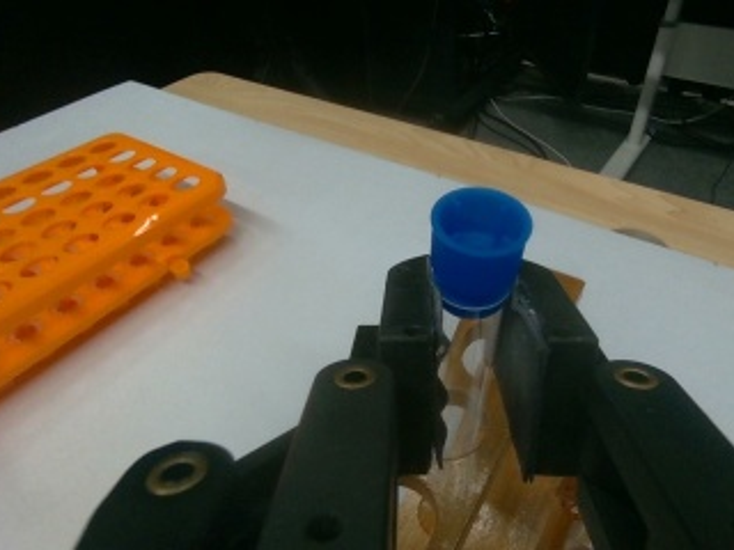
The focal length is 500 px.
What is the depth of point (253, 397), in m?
0.248
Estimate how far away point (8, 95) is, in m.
1.001
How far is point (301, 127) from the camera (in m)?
0.500
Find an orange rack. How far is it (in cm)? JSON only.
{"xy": [67, 234], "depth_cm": 27.0}
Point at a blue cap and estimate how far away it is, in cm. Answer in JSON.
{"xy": [480, 218], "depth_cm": 7.3}
